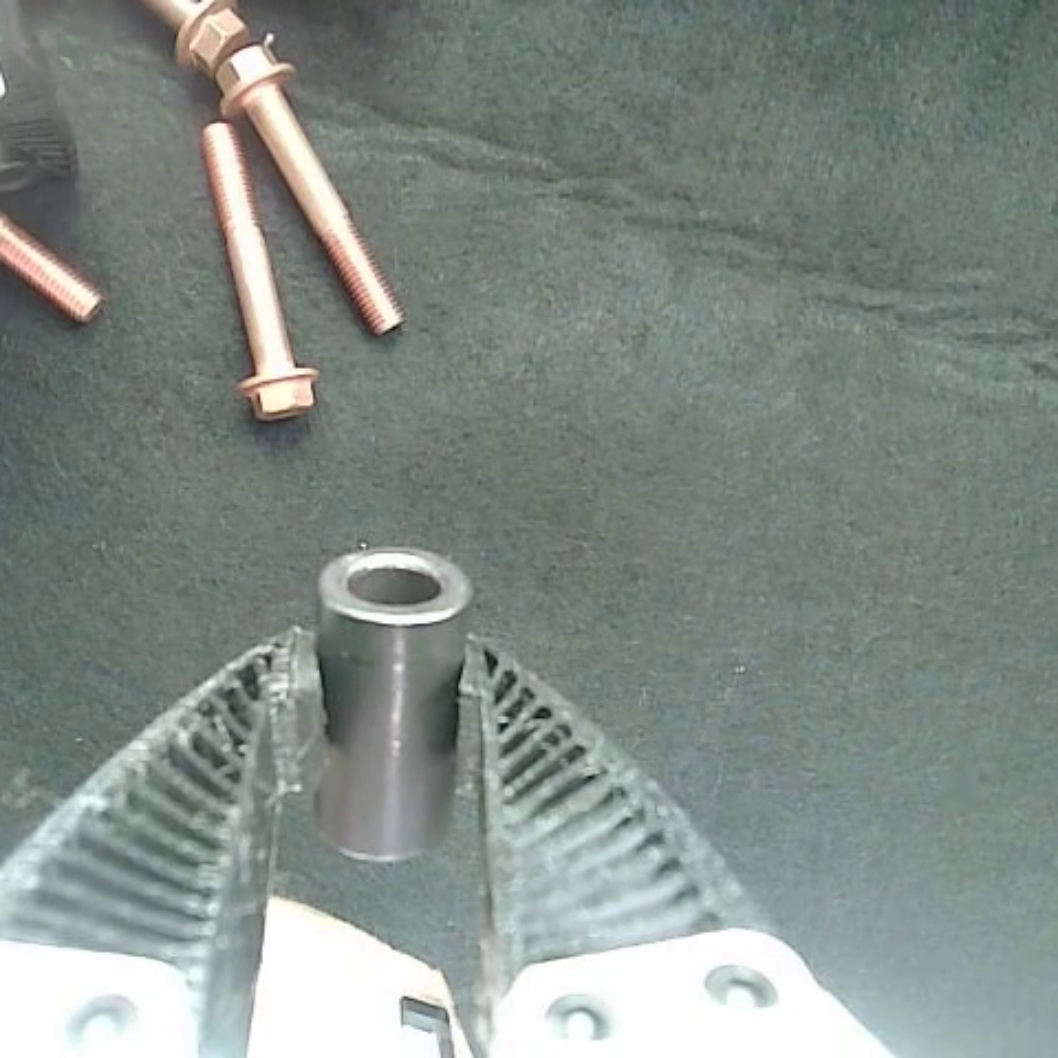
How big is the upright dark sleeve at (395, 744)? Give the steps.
True size ≈ 4.3 cm
Edge pixels: (395, 547), (395, 860)
Apparent size = 860 - 547 = 313 px
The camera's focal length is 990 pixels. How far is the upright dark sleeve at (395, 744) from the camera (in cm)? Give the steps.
Distance from the camera = focal length × true size / apparent size = 990 × 4.3 / 313 = 13.6 cm
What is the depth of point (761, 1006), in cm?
7.7
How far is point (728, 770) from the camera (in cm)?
27.6
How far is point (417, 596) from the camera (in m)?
0.136
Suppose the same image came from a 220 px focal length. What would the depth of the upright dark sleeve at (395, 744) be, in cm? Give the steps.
Distance from the camera = focal length × true size / apparent size = 220 × 4.3 / 313 = 3.0 cm
